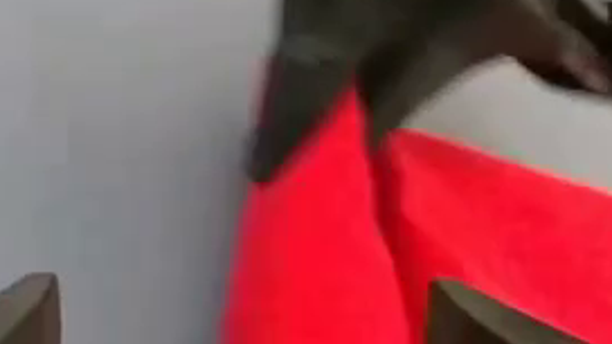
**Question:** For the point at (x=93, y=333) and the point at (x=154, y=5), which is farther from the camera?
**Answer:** The point at (x=154, y=5).

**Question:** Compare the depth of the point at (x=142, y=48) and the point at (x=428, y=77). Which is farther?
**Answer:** The point at (x=142, y=48).

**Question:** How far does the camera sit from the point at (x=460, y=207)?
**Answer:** 24.3 cm.

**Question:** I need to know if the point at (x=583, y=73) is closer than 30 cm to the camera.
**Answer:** Yes.

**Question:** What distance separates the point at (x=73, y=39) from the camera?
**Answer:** 23.5 cm.

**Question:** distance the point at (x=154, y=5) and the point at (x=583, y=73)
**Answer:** 14.5 cm.

